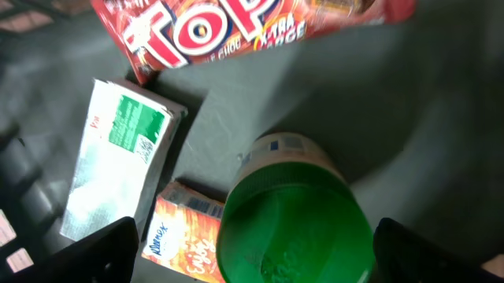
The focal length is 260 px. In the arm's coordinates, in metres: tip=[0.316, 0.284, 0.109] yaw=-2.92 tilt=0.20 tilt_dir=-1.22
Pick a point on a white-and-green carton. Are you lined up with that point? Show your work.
White-and-green carton: at (134, 117)
Spot straight below the gripper: (252, 219)
Offset right in the image ≈ -0.074 m
Offset up in the image ≈ 0.031 m
Image right, in the arm's axes = (cos(yaw), sin(yaw)) = (cos(-2.92), sin(-2.92)) = (-0.976, -0.220)
Image up, in the arm's axes = (-sin(yaw), cos(yaw)) = (0.220, -0.976)
Move = offset right · image right + offset up · image up = -0.074 · (-0.976, -0.220) + 0.031 · (0.220, -0.976) = (0.079, -0.014) m
New position = tip + move = (0.316, 0.284) + (0.079, -0.014) = (0.395, 0.270) m
Length of the move = √(0.079² + (-0.014)²) = 0.080 m
Lined up (within 0.02 m)? 0.080 ≥ 0.02, so no
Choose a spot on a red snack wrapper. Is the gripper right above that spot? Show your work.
Red snack wrapper: at (170, 34)
Spot straight below the gripper: (252, 219)
Offset right in the image ≈ -0.048 m
Offset up in the image ≈ 0.078 m
Image right, in the arm's axes = (cos(yaw), sin(yaw)) = (cos(-2.92), sin(-2.92)) = (-0.976, -0.220)
Image up, in the arm's axes = (-sin(yaw), cos(yaw)) = (0.220, -0.976)
Move = offset right · image right + offset up · image up = -0.048 · (-0.976, -0.220) + 0.078 · (0.220, -0.976) = (0.064, -0.066) m
New position = tip + move = (0.316, 0.284) + (0.064, -0.066) = (0.380, 0.218) m
Length of the move = √(0.064² + (-0.066)²) = 0.092 m
Lined up (within 0.02 m)? 0.092 ≥ 0.02, so no
